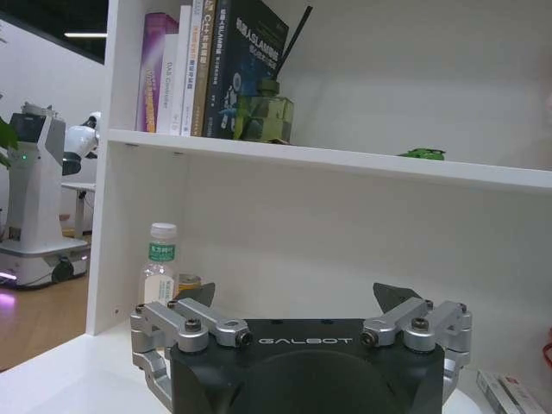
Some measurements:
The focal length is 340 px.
Input: Where along the depth axis is the spot at column 3, row 153, counting from the camera, in mm?
Output: 2451
Input: How far does the spot at column 286, row 237 sit from the spot at column 3, row 153, in mm?
Output: 2711
Input: Calculate the distance from the spot at column 504, row 109 to the spot at column 240, row 66. (Unit: mm)
Output: 453
Input: Find the distance between the spot at column 504, row 109 and the camera. (Unit: mm)
Output: 568
Input: What's the spatial distance between the spot at column 229, row 277 and the spot at column 47, row 50, in mm?
Output: 4138
Input: I need to know: is the spot at column 47, row 50 nearer the camera than the spot at column 469, row 118 is? Yes or no?
Output: no
Input: i need the depth for the spot at column 229, row 277
(Unit: mm)
Output: 741
